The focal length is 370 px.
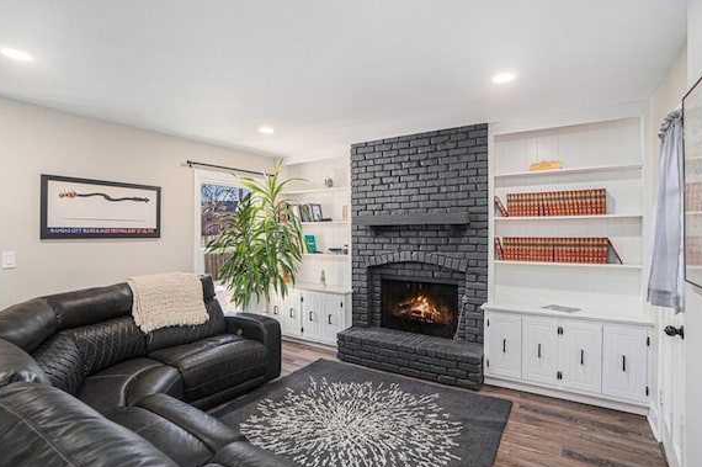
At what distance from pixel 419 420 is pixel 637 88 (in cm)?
298

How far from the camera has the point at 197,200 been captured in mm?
4423

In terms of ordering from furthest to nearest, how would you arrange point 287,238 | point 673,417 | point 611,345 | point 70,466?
point 287,238, point 611,345, point 673,417, point 70,466

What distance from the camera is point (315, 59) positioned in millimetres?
2295

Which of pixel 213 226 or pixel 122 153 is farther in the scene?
pixel 213 226

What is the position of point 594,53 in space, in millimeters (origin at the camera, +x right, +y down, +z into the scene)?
(1449, -1069, 2166)

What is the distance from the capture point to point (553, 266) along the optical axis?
3553 millimetres

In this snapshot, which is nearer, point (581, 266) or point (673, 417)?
point (673, 417)

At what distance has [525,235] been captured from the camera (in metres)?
3.71

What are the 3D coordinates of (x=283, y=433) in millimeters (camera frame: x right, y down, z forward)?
(-471, 1412, 2660)

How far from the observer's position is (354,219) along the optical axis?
441 centimetres

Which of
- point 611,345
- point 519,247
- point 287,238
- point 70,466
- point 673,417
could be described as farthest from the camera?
point 287,238

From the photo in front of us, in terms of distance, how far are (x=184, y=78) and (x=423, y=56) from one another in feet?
5.33

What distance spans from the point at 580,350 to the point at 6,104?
503cm

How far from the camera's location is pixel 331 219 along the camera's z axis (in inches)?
199

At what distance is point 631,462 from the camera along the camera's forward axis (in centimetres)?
228

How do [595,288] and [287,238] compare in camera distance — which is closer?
[595,288]

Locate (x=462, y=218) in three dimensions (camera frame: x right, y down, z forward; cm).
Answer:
(111, -15, 366)

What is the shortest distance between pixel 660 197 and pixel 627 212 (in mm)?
1260

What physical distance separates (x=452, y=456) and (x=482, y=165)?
2565 millimetres

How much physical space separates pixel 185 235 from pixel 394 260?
7.90 ft

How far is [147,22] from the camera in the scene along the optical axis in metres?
1.89

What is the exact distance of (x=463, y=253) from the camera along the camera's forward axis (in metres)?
3.81
